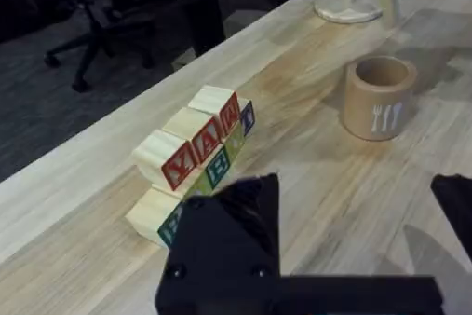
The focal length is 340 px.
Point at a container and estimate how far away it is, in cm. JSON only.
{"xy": [378, 97], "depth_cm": 27.9}
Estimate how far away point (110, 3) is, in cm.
244.4
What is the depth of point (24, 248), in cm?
27.1
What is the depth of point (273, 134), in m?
0.33
